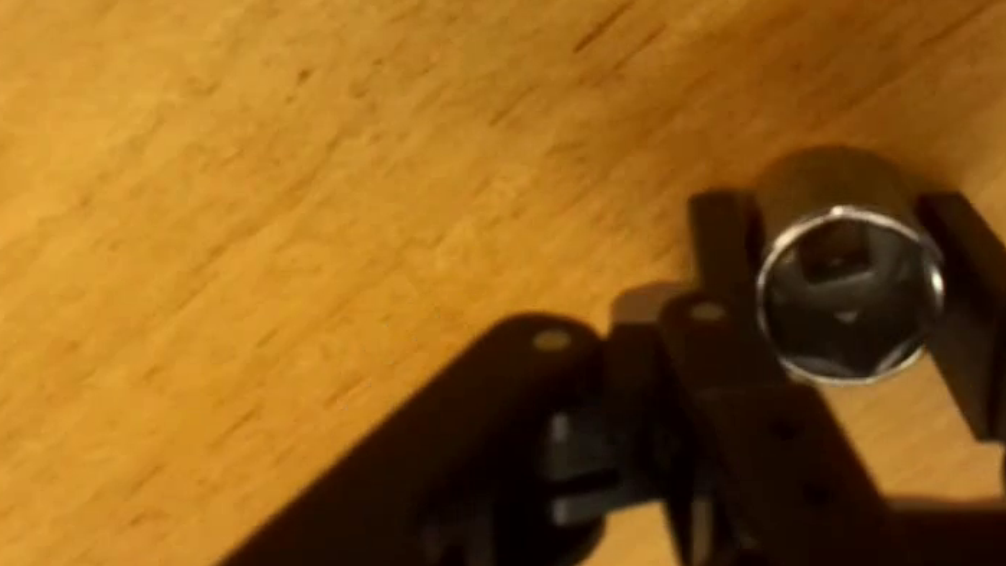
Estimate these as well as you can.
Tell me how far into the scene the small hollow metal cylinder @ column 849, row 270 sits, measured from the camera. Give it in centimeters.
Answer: Roughly 15.2 cm.
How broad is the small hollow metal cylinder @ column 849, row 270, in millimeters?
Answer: I'd estimate 26 mm.
